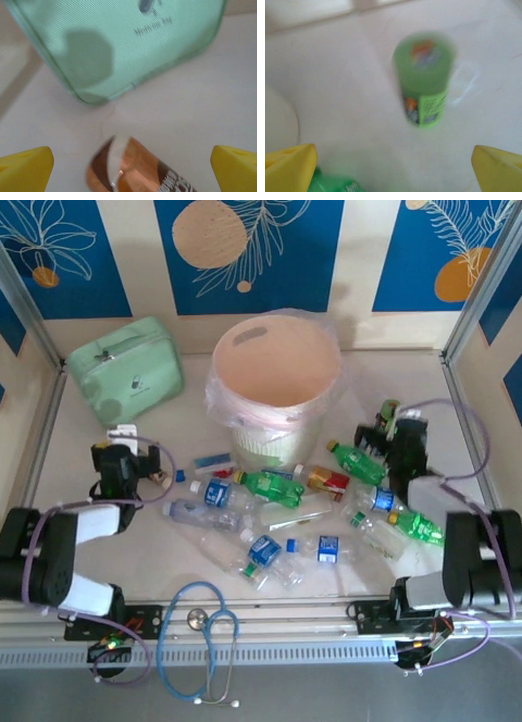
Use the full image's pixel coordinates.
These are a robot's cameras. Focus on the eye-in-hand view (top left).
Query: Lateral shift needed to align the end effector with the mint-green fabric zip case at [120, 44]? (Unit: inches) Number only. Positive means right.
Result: -0.5
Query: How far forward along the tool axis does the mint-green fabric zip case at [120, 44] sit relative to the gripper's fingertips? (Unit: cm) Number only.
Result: 12.4
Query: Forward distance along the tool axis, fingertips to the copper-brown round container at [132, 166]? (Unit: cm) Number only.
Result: 1.4
